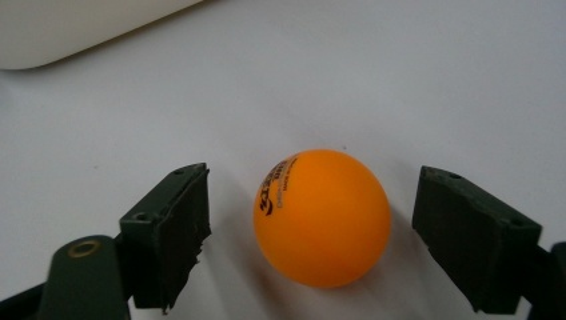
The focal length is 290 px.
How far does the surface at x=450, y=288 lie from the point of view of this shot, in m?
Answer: ~0.094 metres
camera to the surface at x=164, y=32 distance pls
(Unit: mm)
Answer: ~171 millimetres
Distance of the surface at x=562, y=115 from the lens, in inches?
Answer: ~5.1 inches
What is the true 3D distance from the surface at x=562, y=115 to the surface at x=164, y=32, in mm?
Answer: ~208 millimetres
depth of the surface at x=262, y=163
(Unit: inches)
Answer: ~4.8 inches
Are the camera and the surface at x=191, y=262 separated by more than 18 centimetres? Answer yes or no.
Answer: no
